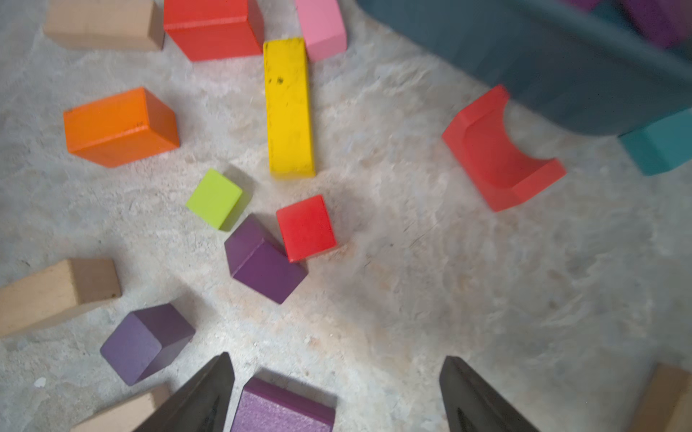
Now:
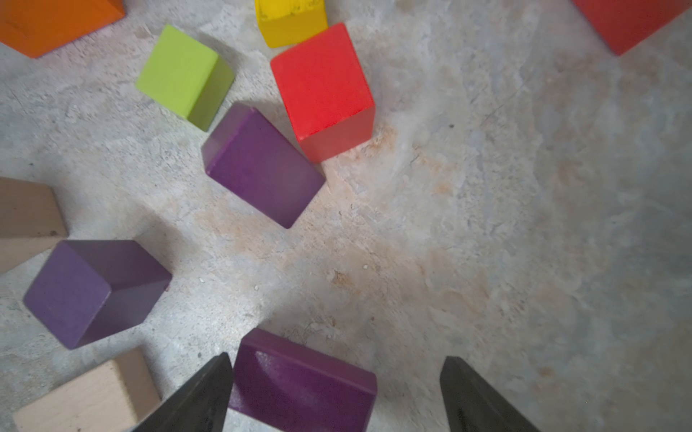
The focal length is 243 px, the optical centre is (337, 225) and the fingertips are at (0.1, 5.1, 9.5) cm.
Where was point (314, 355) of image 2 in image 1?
[291, 396]
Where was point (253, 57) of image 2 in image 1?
[264, 185]
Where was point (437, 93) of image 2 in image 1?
[383, 222]
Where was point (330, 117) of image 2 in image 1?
[310, 250]
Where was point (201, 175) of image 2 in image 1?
[222, 261]
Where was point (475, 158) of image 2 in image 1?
[405, 267]
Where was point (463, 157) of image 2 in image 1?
[398, 266]
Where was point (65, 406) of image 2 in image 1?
[111, 426]
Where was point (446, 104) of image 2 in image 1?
[389, 230]
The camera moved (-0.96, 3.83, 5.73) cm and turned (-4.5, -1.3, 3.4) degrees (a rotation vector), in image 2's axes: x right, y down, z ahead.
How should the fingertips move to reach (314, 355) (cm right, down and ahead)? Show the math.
Match in image 1: (291, 396)
Lens distortion: small, but non-square pixels can throw off triangulation
Depth ~ 10.4 cm
Right of the camera ~ -1.0 cm
Down from the camera ~ 5.2 cm
From the fingertips = (right, down, depth) - fingertips = (-1.0, 5.2, 10.4) - (0.1, 5.1, 9.5) = (-1.1, 0.1, 0.9) cm
Would closing now pinch that exact spot? maybe
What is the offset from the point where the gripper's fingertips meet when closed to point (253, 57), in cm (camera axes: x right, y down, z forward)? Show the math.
Match in image 1: (264, 185)
Lens distortion: small
With the camera's turn undone = (264, 185) rotated by (4.5, 1.3, -3.4) degrees = (266, 170)
Parallax in y = 170 - 57 = 113 px
Pixels from centre = 170 - 225 = -55 px
Depth = (focal length * move down - pixels from centre * move ahead) / parallax = (243 * 3.83 - (-55) * 5.73) / 113 = (930.69 - (-315.15)) / 113 = 1245.84 / 113 = 11.0 cm
Right of the camera ~ -3.9 cm
Down from the camera ~ -7.1 cm
From the fingertips = (right, down, depth) - fingertips = (-3.9, -7.1, 11.0) - (0.1, 5.1, 9.5) = (-4.0, -12.2, 1.5) cm
Would closing now pinch that exact spot? no
